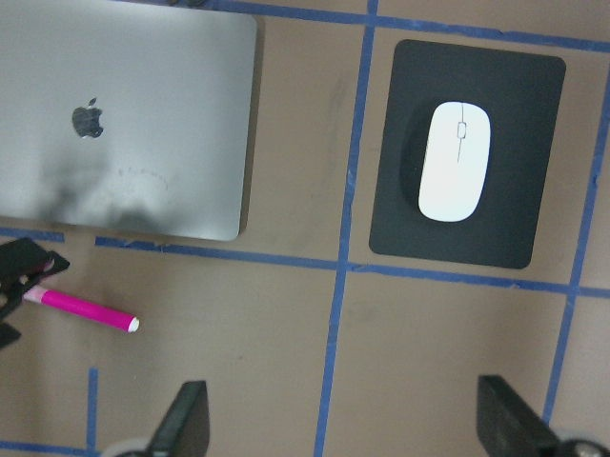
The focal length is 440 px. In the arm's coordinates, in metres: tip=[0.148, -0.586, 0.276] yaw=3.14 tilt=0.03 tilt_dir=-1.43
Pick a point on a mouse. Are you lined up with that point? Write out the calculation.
Mouse: at (456, 159)
Spot straight below the gripper: (321, 261)
Gap right in the picture ≈ 0.126 m
Gap up in the picture ≈ 0.098 m
Picture right, in the arm's axes = (cos(yaw), sin(yaw)) = (cos(3.14), sin(3.14)) = (-1.000, 0.002)
Picture up, in the arm's axes = (-sin(yaw), cos(yaw)) = (-0.002, -1.000)
Move = gap right × picture right + gap up × picture up = 0.126 × (-1.000, 0.002) + 0.098 × (-0.002, -1.000) = (-0.126, -0.098) m
New position = tip + move = (0.148, -0.586) + (-0.126, -0.098) = (0.022, -0.684) m
Distance to move = √((-0.126)² + (-0.098)²) = 0.160 m
Lined up (within 0.02 m)? 0.160 ≥ 0.02, so no
